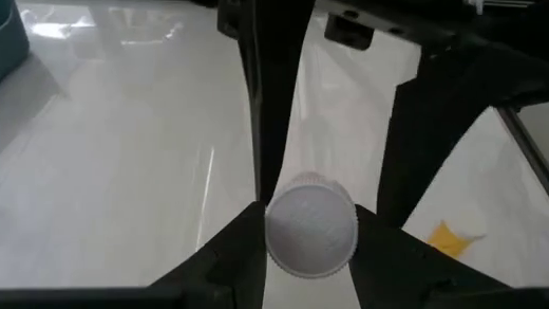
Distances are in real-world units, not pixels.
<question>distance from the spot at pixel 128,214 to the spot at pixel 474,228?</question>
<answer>Approx. 10.1 in</answer>
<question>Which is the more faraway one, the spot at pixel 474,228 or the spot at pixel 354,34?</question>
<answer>The spot at pixel 474,228</answer>
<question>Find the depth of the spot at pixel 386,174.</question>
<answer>Approx. 5.6 in</answer>
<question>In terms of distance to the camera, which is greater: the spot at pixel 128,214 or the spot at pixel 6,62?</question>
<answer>The spot at pixel 6,62</answer>
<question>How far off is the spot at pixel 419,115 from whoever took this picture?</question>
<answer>Approx. 5.2 in</answer>
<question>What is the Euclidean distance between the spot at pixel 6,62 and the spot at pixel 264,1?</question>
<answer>Approx. 16.0 in</answer>
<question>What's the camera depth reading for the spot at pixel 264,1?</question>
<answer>Approx. 4.1 in</answer>
